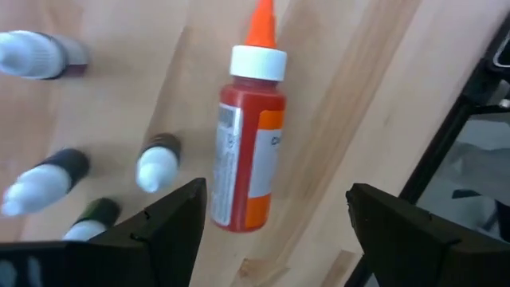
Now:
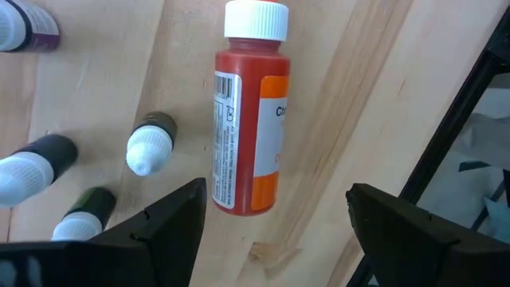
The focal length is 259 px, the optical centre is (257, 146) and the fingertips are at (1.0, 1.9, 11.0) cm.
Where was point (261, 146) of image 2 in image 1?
[256, 171]
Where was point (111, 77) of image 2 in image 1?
[127, 102]
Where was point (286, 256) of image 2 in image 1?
[274, 274]
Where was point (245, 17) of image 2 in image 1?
[248, 61]
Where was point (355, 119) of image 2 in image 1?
[344, 149]
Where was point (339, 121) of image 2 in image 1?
[328, 151]
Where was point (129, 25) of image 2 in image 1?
[148, 58]
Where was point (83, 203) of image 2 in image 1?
[90, 213]
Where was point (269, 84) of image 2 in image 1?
[266, 118]
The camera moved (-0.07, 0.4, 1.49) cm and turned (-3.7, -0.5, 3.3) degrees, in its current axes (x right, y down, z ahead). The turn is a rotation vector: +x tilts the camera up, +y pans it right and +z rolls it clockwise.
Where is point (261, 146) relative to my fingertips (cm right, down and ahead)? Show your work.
Same point in image 1: (256, 171)
Lens distortion: small
With the camera's turn undone = (256, 171) rotated by (3.7, 0.5, -3.3) degrees = (259, 154)
Parallax in y = 154 − 146 = 8 px, too small to triangulate
Depth by eye ≈ 11.5 cm
Right of the camera = (x − centre x) × depth ÷ focal length = (261 − 257) × 11.5 ÷ 259 = 0.2 cm
Down from the camera = (y − centre y) × depth ÷ focal length = (146 − 146) × 11.5 ÷ 259 = 0.0 cm
Offset = (right, down, depth) − fingertips = (0.2, 0.0, 11.5) − (1.0, 1.9, 11.0) = (-0.8, -1.9, 0.5) cm
Would the fingertips close on that exact spot? maybe
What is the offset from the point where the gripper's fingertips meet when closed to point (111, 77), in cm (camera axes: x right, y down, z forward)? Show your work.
Same point in image 1: (127, 102)
Lens distortion: small
With the camera's turn undone = (127, 102) rotated by (3.7, 0.5, -3.3) degrees = (125, 92)
Parallax in y = 92 − 77 = 15 px
Pixels from centre = 92 − 146 = -54 px
Depth = (focal length × move down − pixels from centre × move ahead) ÷ parallax = (259 × 0.4 − (-54) × 1.49) ÷ 15 = (103.6 − (-80.46)) ÷ 15 = 184.06 ÷ 15 = 12.3 cm
Right of the camera = (x − centre x) × depth ÷ focal length = (111 − 257) × 12.3 ÷ 259 = -6.9 cm
Down from the camera = (y − centre y) × depth ÷ focal length = (77 − 146) × 12.3 ÷ 259 = -3.3 cm
Offset = (right, down, depth) − fingertips = (-6.9, -3.3, 12.3) − (1.0, 1.9, 11.0) = (-7.9, -5.2, 1.3) cm
Would the fingertips close on that exact spot? no
